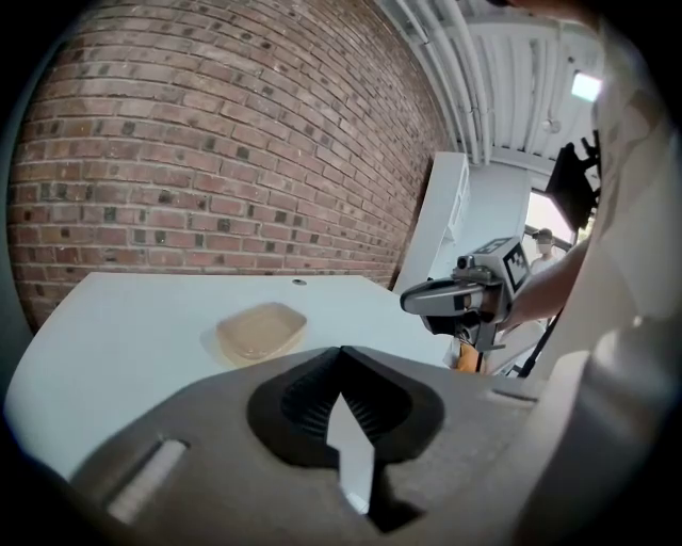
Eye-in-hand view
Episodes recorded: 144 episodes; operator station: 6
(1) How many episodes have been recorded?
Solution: 144 episodes
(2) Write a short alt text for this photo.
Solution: A fisheye view from a gripper shows a white table with a shallow tan container on it, beside a brick wall.
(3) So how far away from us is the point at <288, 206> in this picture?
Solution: 574 mm.
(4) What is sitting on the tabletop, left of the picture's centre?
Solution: It is a shallow, tan, tray-like container with rounded corners.
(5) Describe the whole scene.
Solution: A wide-angle camera looks past dark gripper jaws to a white table holding a tan container, with a brick wall behind it. On the right, an arm reaches in by a grey handheld gripper device with a patterned square marker on it. Farther back are a white shelf unit, a bright window, a person in a cap and a white ceiling with exposed pipes.
